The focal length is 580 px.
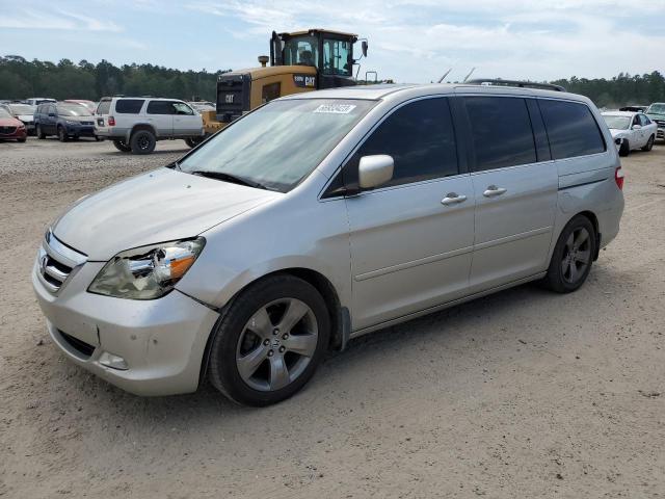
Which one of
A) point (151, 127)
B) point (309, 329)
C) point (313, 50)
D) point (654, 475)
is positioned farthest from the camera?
point (151, 127)

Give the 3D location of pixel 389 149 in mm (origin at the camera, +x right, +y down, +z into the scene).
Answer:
(367, -649, 3766)

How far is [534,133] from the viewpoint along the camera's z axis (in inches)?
188

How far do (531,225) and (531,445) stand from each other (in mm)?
2117

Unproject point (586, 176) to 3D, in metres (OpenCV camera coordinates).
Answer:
(2.24, -0.65, 5.12)

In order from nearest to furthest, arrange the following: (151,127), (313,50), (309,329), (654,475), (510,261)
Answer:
(654,475), (309,329), (510,261), (313,50), (151,127)

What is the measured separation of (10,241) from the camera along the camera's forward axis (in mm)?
6906

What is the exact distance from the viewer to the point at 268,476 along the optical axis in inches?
108

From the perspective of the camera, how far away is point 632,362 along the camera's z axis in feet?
13.0

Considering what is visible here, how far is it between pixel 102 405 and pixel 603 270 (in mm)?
5027

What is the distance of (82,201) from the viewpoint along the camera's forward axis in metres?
3.93

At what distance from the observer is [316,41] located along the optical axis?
15617 mm

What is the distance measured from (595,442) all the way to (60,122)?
994 inches

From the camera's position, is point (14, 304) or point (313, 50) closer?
point (14, 304)

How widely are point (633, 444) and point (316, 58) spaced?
14.4m

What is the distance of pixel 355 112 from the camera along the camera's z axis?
3.82 meters

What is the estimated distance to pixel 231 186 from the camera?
3578 millimetres

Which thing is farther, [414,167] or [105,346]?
[414,167]

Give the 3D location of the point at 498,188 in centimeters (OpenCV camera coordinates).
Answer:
(122, -45, 430)

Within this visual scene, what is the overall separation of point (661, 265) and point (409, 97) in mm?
3977

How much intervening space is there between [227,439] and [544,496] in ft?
5.13

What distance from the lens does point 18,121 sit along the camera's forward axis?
23.1 meters

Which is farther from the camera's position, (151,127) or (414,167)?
(151,127)
